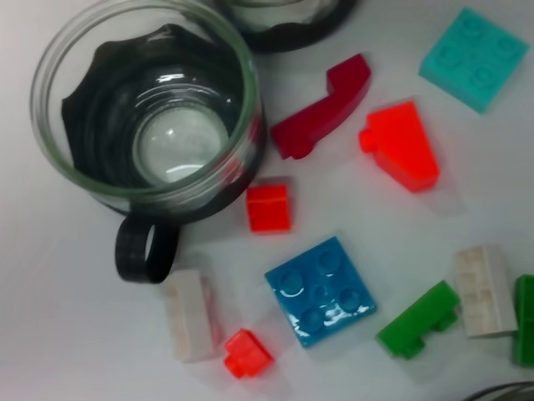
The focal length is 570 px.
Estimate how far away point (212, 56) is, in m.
0.216
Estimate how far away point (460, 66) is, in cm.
23.7
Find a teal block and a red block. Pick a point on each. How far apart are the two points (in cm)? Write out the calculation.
Teal block: pixel (474, 58), depth ≈ 23.7 cm
Red block: pixel (395, 136), depth ≈ 22.7 cm
Offset in the image plane ≈ 4.8 cm
Depth offset = 23.7 − 22.7 = 1.0 cm
Straight-line distance = √(offset in the image plane² + depth offset²) = √(4.8² + 1.0²) = 4.9 cm
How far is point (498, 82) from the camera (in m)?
0.235
